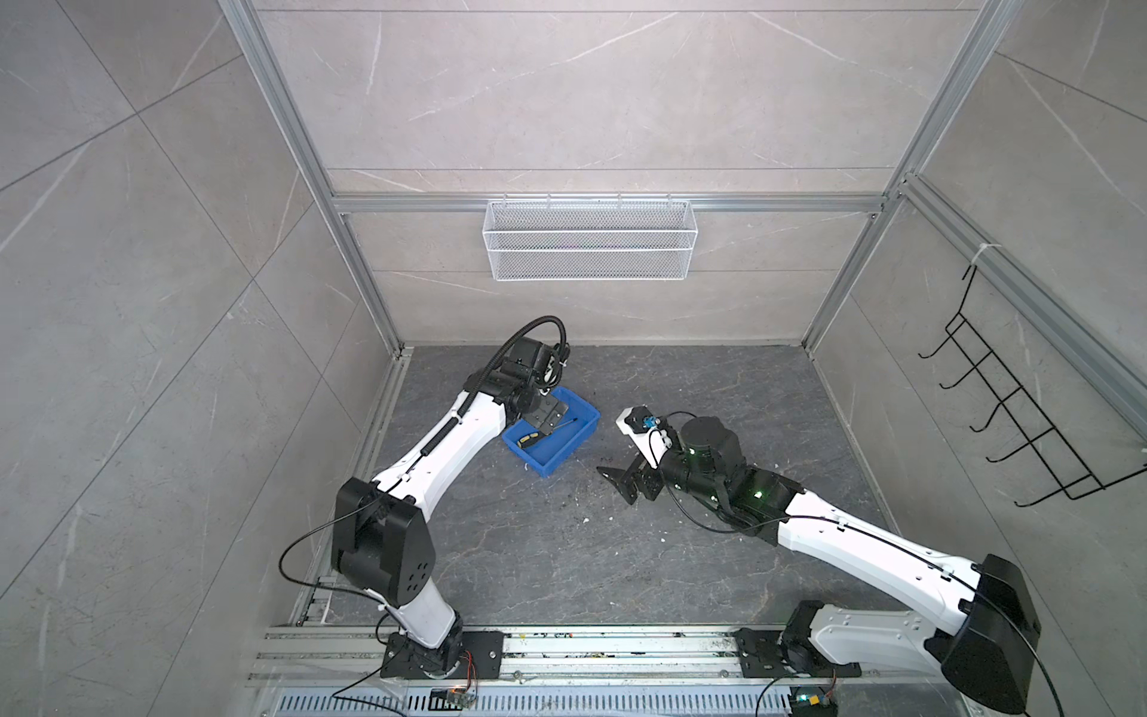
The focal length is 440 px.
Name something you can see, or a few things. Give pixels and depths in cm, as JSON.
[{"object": "aluminium base rail", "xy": [564, 671], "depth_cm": 74.0}, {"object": "white wire mesh basket", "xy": [520, 247], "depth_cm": 95.9}, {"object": "aluminium frame profile", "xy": [243, 16], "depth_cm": 68.9}, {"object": "black wire hook rack", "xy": [1061, 487], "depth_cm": 60.7}]
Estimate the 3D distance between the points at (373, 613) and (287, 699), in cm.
16.3
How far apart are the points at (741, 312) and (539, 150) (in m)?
0.670
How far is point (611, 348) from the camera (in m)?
1.227
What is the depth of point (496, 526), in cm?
90.3
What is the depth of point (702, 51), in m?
0.740
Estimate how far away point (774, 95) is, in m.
0.798
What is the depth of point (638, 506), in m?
0.925
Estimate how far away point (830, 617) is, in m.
0.630
